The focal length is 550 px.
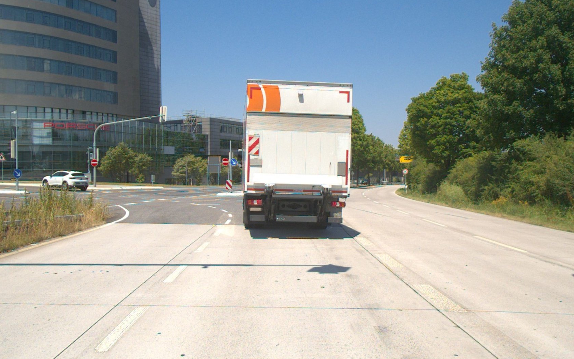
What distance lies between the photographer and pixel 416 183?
72346mm

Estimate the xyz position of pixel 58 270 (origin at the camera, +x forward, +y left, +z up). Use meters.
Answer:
(8.58, 3.59, -1.35)

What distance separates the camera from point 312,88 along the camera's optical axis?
12737 millimetres

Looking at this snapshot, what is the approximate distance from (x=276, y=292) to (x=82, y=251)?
508cm

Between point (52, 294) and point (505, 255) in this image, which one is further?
point (505, 255)

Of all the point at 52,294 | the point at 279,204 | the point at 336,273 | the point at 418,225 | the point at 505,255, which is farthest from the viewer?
the point at 418,225

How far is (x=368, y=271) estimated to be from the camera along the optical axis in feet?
29.4

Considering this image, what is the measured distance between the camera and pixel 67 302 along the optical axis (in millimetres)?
6456

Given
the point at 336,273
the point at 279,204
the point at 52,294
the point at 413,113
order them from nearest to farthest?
the point at 52,294
the point at 336,273
the point at 279,204
the point at 413,113

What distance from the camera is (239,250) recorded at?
36.5ft

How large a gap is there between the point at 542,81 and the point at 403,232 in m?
20.0

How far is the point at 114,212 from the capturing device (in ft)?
70.6

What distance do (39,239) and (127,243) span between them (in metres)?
1.99

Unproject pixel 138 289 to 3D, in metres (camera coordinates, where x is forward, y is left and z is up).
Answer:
(7.24, 1.96, -1.38)

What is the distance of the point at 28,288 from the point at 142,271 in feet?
5.81

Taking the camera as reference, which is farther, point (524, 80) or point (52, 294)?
point (524, 80)

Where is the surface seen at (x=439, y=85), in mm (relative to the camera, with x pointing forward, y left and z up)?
(55548, -15375, 9005)

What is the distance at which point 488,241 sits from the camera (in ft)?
46.0

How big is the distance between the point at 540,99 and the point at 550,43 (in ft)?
10.2

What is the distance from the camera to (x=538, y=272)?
9.36 m

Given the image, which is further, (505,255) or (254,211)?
(254,211)

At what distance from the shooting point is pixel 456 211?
89.3 ft

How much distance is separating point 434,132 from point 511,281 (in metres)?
46.1
